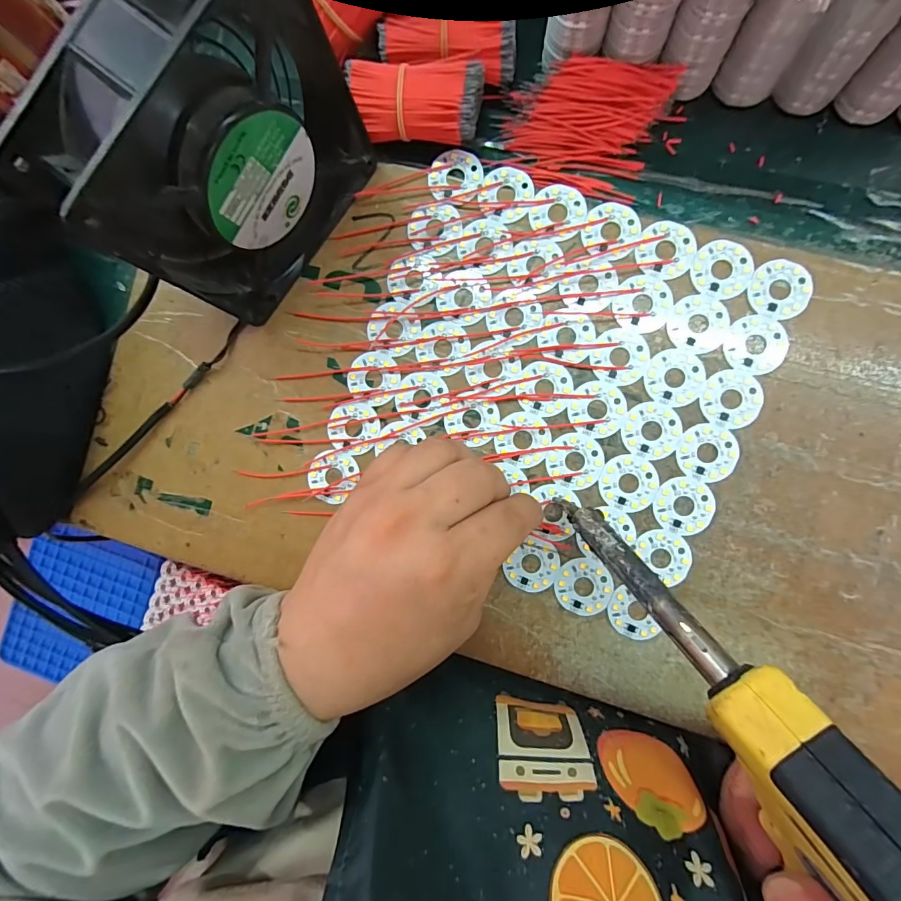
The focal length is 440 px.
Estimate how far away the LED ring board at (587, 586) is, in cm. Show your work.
Edges: (553, 586), (614, 586)
Real size ≈ 3.3 cm
Size in pixels = 614 − 553 = 61 px
Distance = focal length × real size ÷ size in pixels = 440 × 3.3 ÷ 61 = 23.8 cm
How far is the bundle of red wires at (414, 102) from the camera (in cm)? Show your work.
Edges: (349, 90), (483, 90)
Real size ≈ 7.2 cm
Size in pixels = 483 − 349 = 134 px
Distance = focal length × real size ÷ size in pixels = 440 × 7.2 ÷ 134 = 23.6 cm
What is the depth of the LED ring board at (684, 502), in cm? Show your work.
Edges: (652, 506), (716, 506)
Real size ≈ 3.4 cm
Size in pixels = 716 − 652 = 64 px
Distance = focal length × real size ÷ size in pixels = 440 × 3.4 ÷ 64 = 23.4 cm
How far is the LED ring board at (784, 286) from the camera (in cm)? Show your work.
Edges: (746, 289), (813, 289)
Real size ≈ 3.5 cm
Size in pixels = 813 − 746 = 67 px
Distance = focal length × real size ÷ size in pixels = 440 × 3.5 ÷ 67 = 23.0 cm
